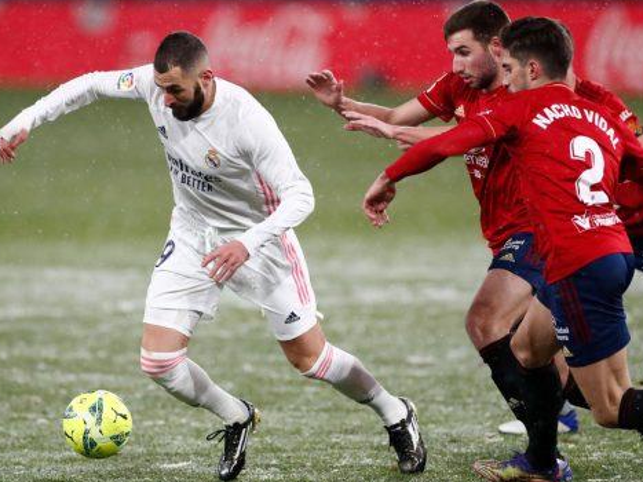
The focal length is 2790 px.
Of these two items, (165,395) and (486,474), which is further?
(165,395)

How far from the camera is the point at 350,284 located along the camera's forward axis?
1200 inches

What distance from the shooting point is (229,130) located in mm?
14237

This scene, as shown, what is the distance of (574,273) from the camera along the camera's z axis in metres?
12.5

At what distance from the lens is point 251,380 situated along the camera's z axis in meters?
20.6

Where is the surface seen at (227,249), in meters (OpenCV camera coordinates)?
(-0.45, 0.04, 13.39)

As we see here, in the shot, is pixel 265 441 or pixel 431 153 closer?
pixel 431 153

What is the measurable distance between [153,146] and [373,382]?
137ft

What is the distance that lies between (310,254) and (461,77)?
66.6ft

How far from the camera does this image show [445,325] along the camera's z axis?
992 inches

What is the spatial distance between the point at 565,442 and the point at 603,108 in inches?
143

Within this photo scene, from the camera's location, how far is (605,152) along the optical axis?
41.2ft

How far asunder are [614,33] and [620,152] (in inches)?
1584

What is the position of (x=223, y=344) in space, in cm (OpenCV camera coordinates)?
(-83, 88, 2369)

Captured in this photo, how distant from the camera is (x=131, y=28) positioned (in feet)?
185

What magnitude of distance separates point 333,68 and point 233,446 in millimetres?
40744

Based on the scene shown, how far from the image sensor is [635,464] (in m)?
14.9

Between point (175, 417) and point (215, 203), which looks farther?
point (175, 417)

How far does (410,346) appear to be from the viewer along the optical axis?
917 inches

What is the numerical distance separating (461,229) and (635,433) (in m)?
23.1

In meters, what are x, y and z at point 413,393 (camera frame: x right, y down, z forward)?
(0.65, 1.07, 19.60)

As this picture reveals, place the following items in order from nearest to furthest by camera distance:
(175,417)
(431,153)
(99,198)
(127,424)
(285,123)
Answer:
(431,153) → (127,424) → (175,417) → (99,198) → (285,123)

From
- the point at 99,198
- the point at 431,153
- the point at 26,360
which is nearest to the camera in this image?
the point at 431,153
